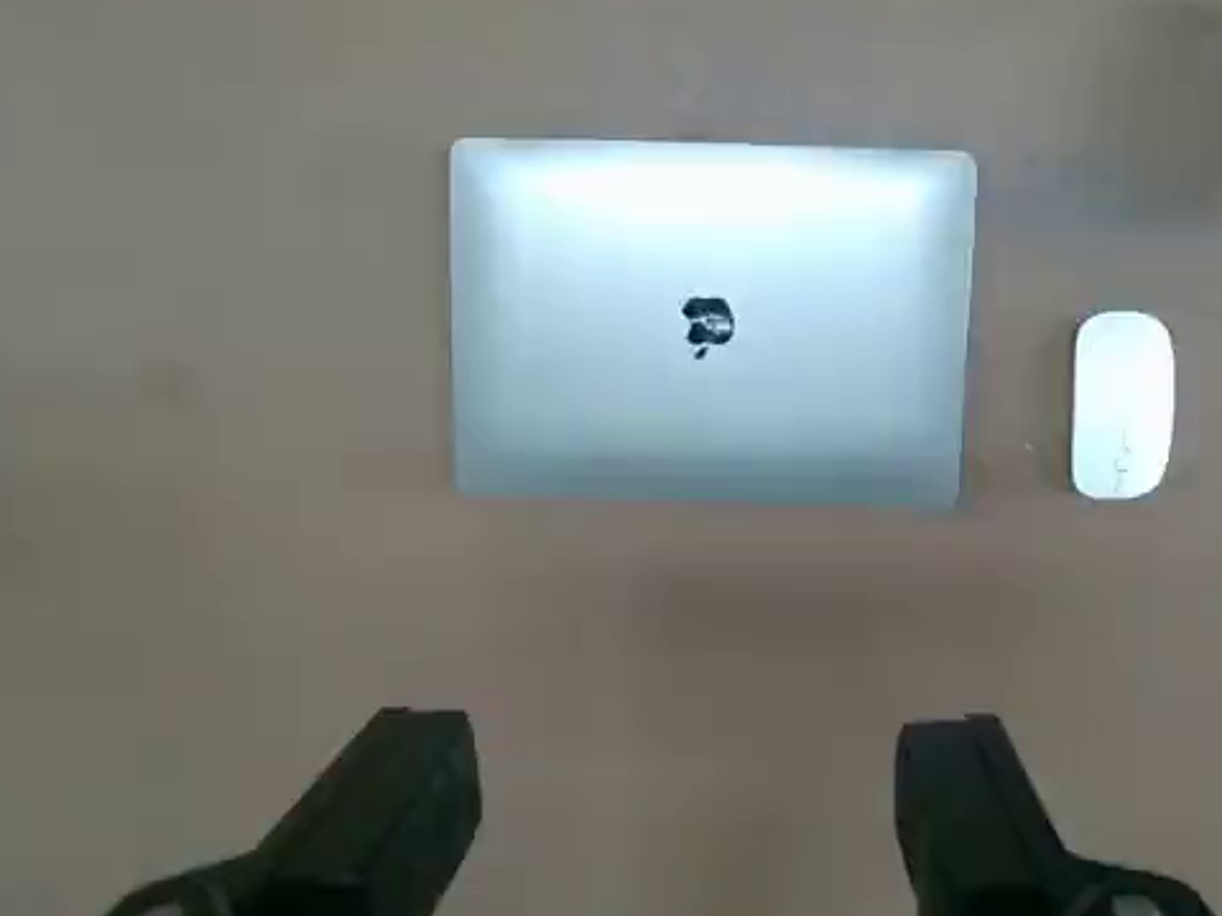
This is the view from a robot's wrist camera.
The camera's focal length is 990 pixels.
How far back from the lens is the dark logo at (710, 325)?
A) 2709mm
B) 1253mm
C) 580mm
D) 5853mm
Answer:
C) 580mm
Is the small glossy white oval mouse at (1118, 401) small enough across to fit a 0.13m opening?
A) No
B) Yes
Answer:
B) Yes
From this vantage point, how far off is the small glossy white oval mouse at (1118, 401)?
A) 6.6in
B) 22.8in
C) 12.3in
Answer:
B) 22.8in
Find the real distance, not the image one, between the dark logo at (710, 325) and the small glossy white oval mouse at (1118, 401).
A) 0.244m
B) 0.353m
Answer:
A) 0.244m
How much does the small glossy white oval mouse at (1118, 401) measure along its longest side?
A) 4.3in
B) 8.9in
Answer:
A) 4.3in
